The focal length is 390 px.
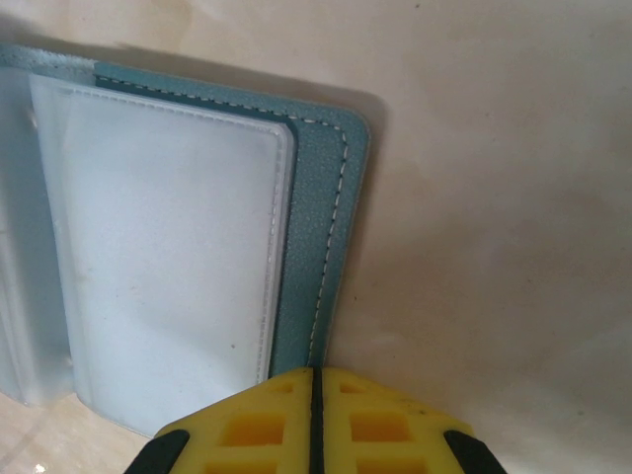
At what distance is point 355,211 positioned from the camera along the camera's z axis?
0.075 meters

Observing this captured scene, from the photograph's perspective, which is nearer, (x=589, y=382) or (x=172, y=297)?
(x=589, y=382)

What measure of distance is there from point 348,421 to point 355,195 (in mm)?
41

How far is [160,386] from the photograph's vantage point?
0.109 m

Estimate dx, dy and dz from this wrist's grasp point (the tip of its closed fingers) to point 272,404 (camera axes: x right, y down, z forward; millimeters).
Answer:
(-9, -5, -21)

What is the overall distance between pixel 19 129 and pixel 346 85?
3.02 inches

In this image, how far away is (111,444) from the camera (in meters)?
0.136

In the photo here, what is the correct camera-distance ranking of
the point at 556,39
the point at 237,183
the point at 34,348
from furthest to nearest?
the point at 34,348
the point at 237,183
the point at 556,39

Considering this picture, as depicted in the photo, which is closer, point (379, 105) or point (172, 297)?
point (379, 105)

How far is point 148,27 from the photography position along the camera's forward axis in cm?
7.7

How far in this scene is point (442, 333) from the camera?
0.079 metres

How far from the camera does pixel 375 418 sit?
0.071 meters

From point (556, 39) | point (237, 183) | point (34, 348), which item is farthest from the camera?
point (34, 348)

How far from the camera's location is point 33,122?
90 millimetres

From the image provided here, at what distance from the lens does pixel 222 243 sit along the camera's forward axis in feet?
0.277

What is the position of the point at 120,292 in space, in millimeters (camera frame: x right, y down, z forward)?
(-50, 13, 100)

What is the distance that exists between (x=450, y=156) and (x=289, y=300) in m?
0.044

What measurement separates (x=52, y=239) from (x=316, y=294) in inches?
2.89

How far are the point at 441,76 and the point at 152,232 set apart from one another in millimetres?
69

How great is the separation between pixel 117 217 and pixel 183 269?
20 millimetres

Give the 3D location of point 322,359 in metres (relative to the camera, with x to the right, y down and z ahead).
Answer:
(0.001, 0.027, 0.090)

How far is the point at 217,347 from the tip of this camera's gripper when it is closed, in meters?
0.027

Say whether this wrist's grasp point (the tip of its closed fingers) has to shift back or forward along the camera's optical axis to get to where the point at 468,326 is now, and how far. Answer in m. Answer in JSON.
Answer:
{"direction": "back", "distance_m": 0.017}

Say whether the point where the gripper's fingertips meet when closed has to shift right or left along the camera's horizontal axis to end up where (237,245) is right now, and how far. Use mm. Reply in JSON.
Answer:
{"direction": "left", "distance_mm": 18}

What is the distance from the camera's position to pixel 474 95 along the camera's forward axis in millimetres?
63

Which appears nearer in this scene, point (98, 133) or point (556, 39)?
point (556, 39)

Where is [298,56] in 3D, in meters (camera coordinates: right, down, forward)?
(-0.003, -0.033, 0.070)
